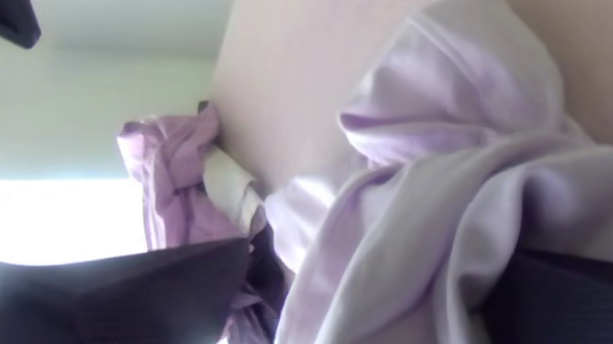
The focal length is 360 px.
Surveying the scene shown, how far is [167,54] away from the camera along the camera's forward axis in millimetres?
1646

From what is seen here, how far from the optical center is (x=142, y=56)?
1543mm

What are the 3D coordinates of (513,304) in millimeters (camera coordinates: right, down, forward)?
(49, 33, 72)

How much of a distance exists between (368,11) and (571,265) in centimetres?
20.6

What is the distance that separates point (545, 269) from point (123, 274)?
0.269 ft

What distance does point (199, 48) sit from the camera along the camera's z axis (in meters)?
1.73

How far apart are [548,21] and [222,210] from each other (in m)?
0.31

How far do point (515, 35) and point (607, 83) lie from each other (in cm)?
4.8

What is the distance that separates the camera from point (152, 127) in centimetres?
44.8

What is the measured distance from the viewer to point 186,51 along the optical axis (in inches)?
67.00

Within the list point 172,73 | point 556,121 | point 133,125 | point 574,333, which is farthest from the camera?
point 172,73

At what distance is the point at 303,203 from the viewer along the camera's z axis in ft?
0.66

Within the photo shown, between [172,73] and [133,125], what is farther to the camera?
[172,73]

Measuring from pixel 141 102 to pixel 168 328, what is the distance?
132.2cm

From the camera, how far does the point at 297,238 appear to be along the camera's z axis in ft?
0.68

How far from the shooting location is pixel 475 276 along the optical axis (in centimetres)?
7.9

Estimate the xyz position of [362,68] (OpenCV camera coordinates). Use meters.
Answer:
(0.036, -0.068, 0.226)

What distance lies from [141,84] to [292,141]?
126.9 centimetres

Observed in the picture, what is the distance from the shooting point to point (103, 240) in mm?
699

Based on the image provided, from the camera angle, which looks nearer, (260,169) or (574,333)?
(574,333)

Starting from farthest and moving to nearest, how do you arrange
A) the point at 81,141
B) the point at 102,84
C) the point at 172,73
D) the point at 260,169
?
1. the point at 172,73
2. the point at 102,84
3. the point at 81,141
4. the point at 260,169

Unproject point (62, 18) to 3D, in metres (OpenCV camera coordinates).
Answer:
(-1.110, -0.648, 1.215)

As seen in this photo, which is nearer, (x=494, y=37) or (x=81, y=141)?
(x=494, y=37)
